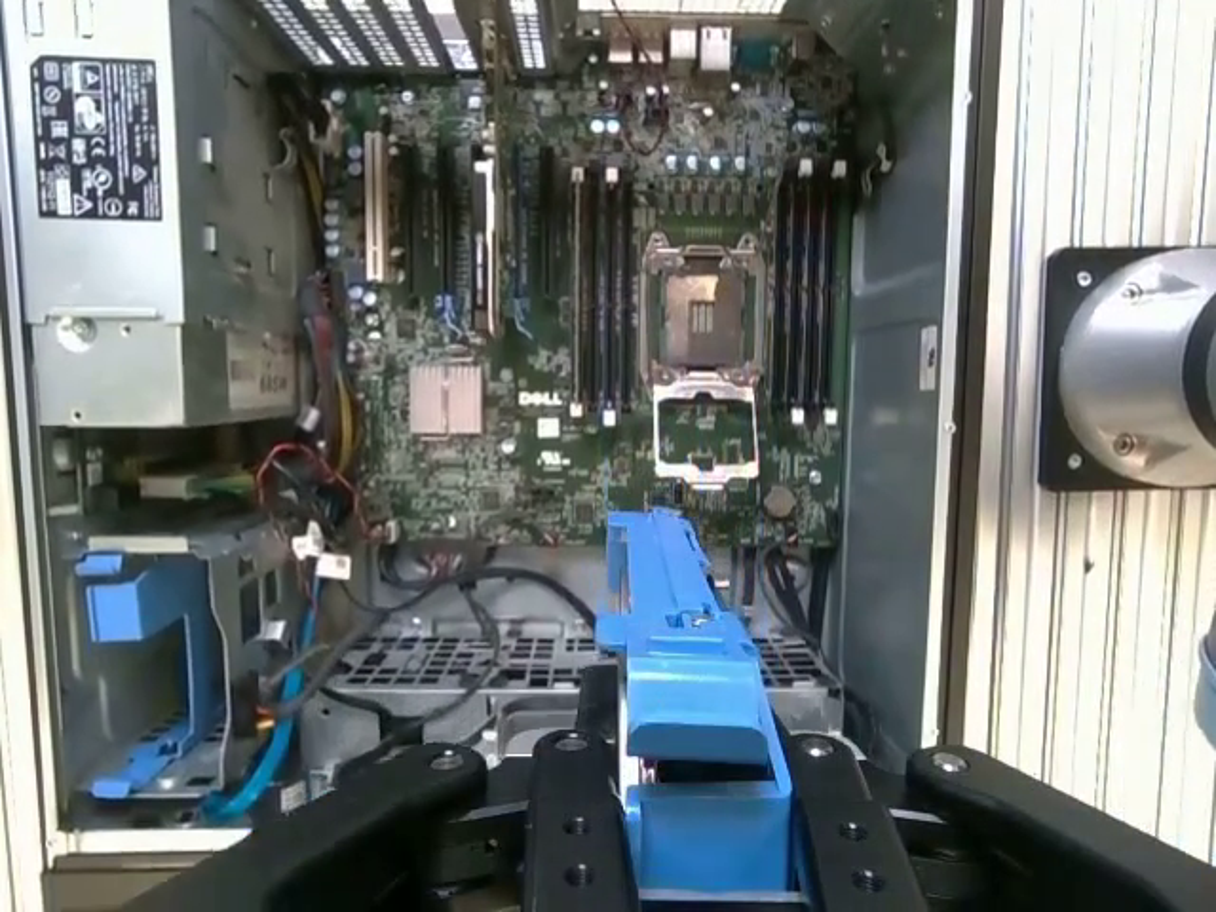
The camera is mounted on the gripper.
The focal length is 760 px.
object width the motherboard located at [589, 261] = 30.9 centimetres
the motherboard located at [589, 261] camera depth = 46.3 centimetres
